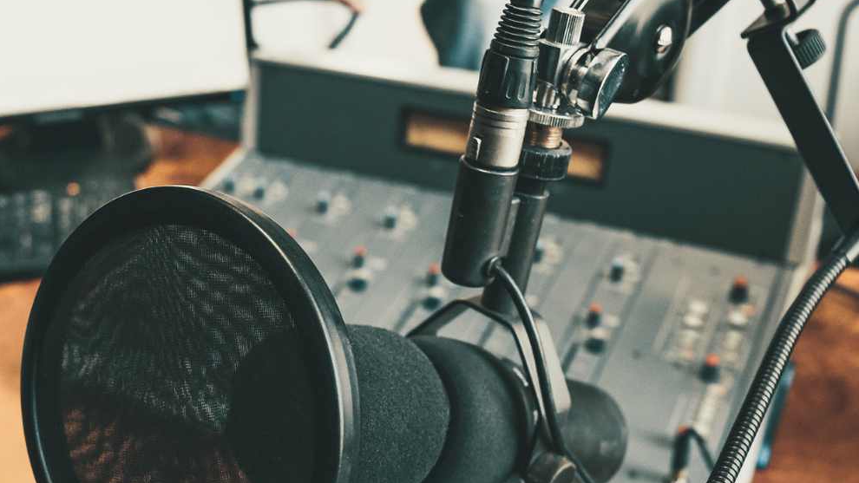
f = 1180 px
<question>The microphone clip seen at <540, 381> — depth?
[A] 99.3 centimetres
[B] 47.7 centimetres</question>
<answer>[B] 47.7 centimetres</answer>
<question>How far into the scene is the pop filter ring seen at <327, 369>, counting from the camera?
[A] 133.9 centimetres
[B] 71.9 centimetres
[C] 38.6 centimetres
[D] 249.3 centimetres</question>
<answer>[C] 38.6 centimetres</answer>
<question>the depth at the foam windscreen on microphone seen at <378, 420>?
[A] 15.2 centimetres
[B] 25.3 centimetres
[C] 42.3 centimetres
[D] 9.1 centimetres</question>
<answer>[C] 42.3 centimetres</answer>
